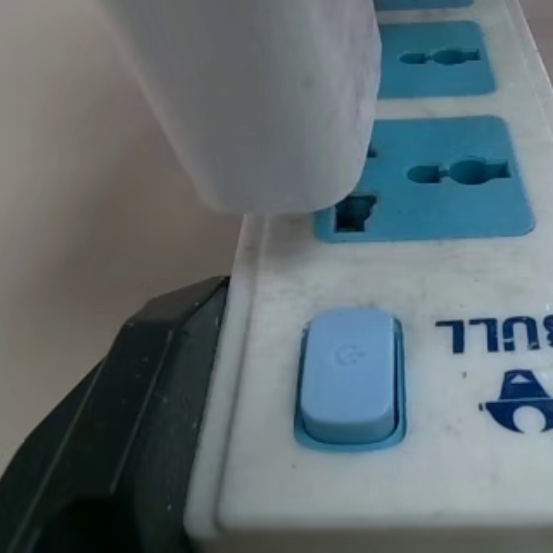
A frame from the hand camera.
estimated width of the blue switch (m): 0.012
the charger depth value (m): 0.070
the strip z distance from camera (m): 0.080
